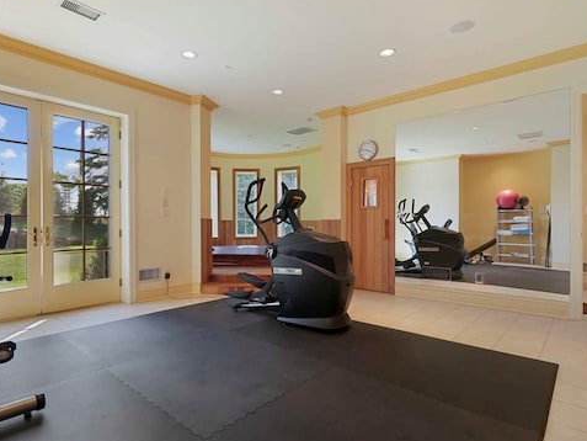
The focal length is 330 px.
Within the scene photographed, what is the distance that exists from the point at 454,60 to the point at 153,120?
418 cm

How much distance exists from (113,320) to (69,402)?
1855mm

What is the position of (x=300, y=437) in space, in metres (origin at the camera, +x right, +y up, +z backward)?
(0.03, -1.12, -1.66)

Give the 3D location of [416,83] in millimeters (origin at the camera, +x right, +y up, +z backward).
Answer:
(1764, 1989, -5022)

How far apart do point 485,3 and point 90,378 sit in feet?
15.1

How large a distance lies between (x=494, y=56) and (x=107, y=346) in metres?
5.36

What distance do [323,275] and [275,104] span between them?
3504mm

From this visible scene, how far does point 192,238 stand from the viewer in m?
5.31

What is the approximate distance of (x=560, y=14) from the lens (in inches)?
136

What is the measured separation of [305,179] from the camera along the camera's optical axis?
368 inches

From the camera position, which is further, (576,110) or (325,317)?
(576,110)

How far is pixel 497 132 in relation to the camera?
5101 millimetres

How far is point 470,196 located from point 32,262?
20.8 feet

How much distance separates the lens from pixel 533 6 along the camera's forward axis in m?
3.33

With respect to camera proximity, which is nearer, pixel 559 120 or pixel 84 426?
pixel 84 426

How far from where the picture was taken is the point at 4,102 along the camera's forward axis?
358 centimetres

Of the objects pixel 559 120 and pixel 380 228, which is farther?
pixel 380 228

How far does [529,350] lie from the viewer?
308 cm

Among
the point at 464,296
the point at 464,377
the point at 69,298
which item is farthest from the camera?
the point at 464,296

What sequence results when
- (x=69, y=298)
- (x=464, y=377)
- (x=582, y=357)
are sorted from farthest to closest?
(x=69, y=298), (x=582, y=357), (x=464, y=377)

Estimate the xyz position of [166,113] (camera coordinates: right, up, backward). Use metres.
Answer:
(-1.99, 1.65, -5.02)

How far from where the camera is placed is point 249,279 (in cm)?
446

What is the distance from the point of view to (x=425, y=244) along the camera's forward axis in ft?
18.8
